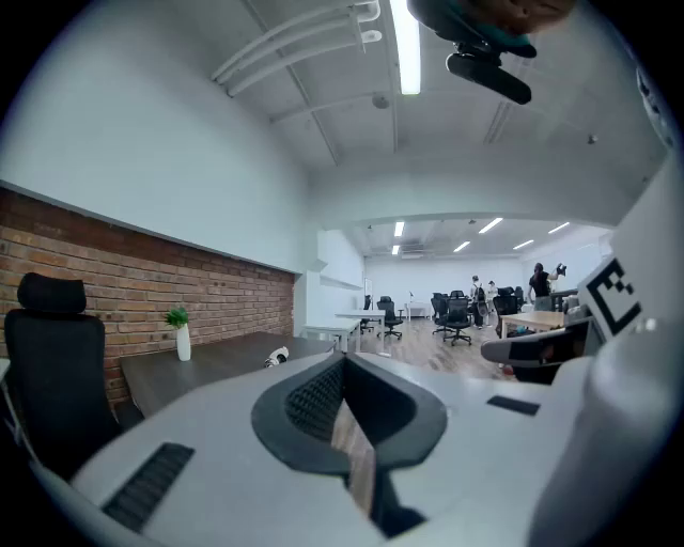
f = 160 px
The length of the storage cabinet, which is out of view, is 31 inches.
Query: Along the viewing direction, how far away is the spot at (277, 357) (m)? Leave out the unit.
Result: 0.76
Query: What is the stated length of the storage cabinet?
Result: 31 inches
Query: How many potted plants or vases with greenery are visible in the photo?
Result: There is one white vase with greenery.
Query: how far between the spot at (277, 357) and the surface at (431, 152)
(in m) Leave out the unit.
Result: 3.14
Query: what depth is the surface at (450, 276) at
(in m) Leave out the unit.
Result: 5.74
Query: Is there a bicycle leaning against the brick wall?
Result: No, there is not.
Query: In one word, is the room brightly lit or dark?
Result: Bright
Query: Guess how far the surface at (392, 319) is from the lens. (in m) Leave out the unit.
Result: 4.11
